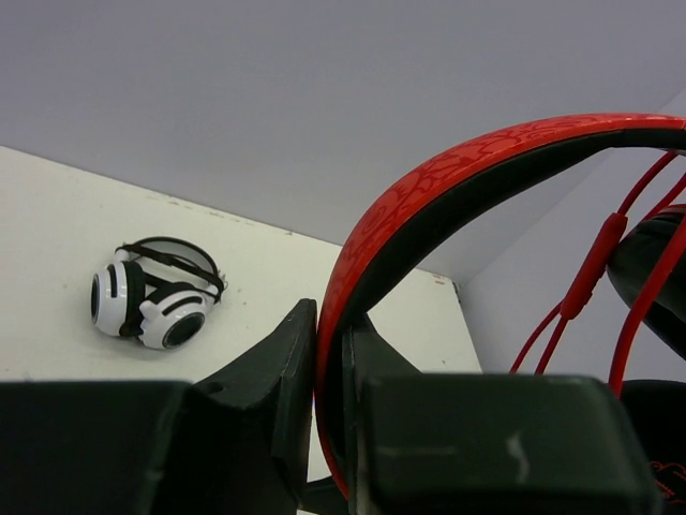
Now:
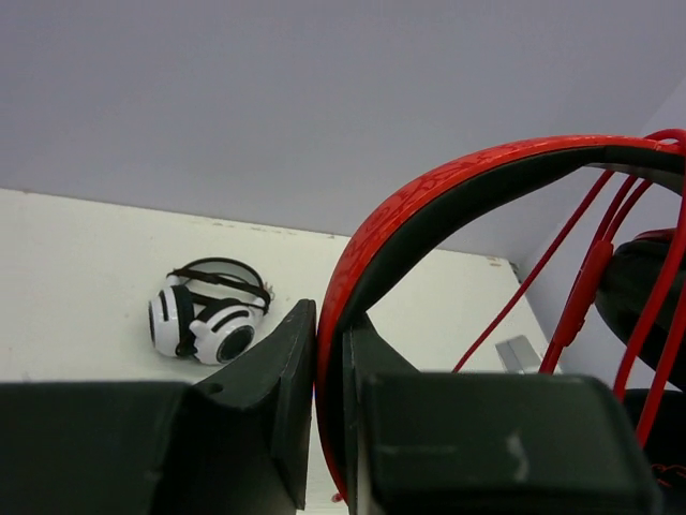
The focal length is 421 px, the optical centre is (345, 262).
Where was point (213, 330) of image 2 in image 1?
[164, 314]
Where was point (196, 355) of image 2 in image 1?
[140, 337]
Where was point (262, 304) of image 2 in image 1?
[215, 292]
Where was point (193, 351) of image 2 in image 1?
[138, 332]
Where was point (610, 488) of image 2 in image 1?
on the gripper
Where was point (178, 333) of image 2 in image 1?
[125, 312]
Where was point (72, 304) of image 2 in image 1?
[1, 265]
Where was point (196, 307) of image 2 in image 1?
[147, 287]
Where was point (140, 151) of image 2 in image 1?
[103, 113]
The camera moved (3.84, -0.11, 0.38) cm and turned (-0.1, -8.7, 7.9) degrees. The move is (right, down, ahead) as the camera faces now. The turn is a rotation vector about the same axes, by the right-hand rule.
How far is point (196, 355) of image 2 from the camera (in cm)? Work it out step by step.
In image 1: (140, 337)
Lens distortion: small
With the camera's turn undone = (140, 337) rotated by (0.1, 8.7, -7.9) degrees = (225, 354)
Disparity in x = 225 - 196 = 29 px
Pixels from centre = 225 - 345 = -120 px
Depth = (focal length * move right - pixels from centre * move ahead) / disparity = (421 * 3.84 - (-120) * 0.38) / 29 = (1616.64 - (-45.6)) / 29 = 1662.24 / 29 = 57.3 cm
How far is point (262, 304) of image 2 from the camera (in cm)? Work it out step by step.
In image 1: (215, 292)
Lens distortion: small
With the camera's turn undone = (215, 292) rotated by (0.1, 8.7, -7.9) degrees = (287, 303)
Disparity in x = 287 - 262 = 25 px
Pixels from centre = 287 - 345 = -58 px
Depth = (focal length * move right - pixels from centre * move ahead) / disparity = (421 * 3.84 - (-58) * 0.38) / 25 = (1616.64 - (-22.04)) / 25 = 1638.68 / 25 = 65.5 cm
